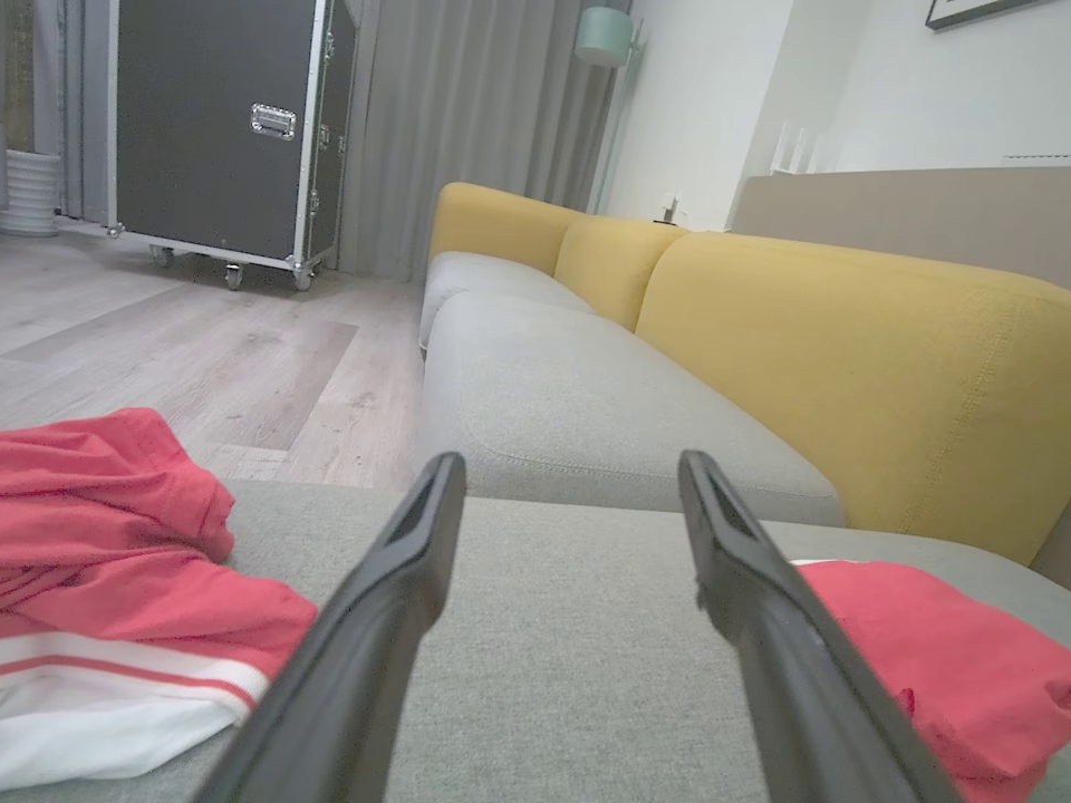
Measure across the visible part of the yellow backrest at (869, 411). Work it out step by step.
Actual span ~ 42.4 cm
Edges: (847, 515), (902, 256)
Apparent span = sqrt((902 - 847)**2 + (515 - 256)**2) = 265 px
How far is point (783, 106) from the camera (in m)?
1.748
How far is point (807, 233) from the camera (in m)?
1.487
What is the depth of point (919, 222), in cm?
114.1
